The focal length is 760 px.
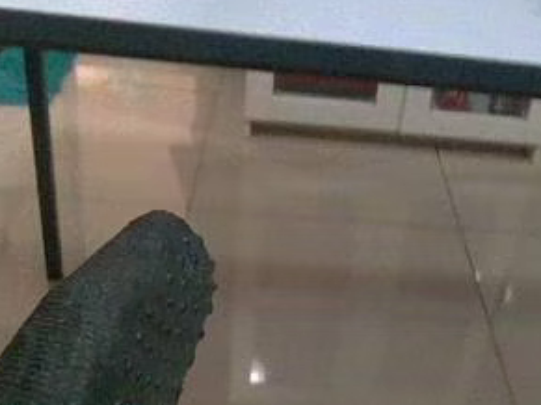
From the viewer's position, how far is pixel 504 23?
1.558 feet

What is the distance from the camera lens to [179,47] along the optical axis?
0.423 m

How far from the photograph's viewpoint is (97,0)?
44.4cm

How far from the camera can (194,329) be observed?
0.343 feet

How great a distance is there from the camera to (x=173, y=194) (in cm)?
144.6

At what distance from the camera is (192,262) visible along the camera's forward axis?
10.0 centimetres

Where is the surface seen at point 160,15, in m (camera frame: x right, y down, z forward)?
(-0.061, -0.105, 0.430)

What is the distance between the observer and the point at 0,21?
0.419m

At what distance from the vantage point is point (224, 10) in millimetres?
446

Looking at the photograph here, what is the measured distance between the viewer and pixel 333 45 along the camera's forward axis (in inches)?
16.40

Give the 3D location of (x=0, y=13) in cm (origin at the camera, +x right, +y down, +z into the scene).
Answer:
(-14.4, -10.1, 42.0)
